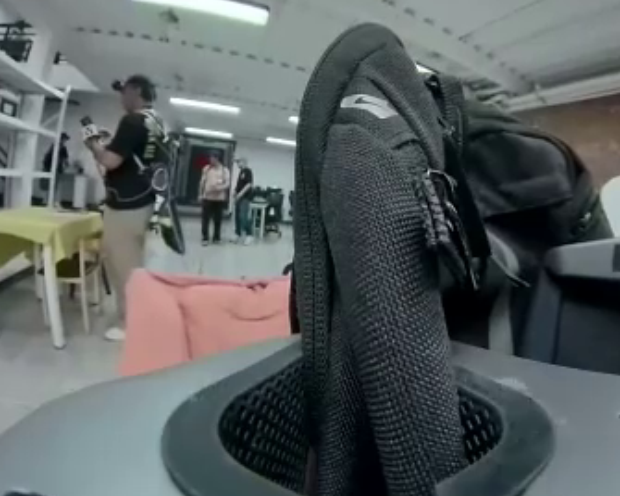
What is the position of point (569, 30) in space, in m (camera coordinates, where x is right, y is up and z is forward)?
(2.432, 1.982, 1.467)

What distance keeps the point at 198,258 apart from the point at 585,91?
528.9 centimetres

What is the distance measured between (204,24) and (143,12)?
0.74m

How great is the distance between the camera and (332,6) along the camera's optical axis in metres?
1.80

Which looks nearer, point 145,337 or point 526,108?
point 145,337

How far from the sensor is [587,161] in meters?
2.15

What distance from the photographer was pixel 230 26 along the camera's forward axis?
8.536 ft

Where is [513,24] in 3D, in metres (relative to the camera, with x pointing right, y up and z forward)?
(1.905, 2.071, 1.703)

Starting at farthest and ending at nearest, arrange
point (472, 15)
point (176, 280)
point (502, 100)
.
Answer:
point (502, 100)
point (472, 15)
point (176, 280)

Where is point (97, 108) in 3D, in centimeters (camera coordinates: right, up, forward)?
(-460.5, 271.4, 481.9)

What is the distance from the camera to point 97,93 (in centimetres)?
469.5

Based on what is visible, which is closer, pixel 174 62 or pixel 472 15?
pixel 472 15

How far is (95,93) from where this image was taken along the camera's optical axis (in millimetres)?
4685

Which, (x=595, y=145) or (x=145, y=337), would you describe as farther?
(x=595, y=145)

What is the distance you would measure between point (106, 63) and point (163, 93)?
1.30m

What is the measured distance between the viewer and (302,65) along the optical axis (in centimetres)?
345.5

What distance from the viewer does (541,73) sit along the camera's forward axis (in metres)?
2.34

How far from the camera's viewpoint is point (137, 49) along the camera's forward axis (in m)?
3.17

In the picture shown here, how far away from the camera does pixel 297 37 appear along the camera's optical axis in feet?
8.98

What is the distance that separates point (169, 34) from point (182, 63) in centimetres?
87.4

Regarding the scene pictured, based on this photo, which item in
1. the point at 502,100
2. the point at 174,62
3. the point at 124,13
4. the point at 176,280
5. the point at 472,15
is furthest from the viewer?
the point at 174,62

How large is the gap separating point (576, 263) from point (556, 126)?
3.94 metres

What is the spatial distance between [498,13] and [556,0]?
0.54 meters
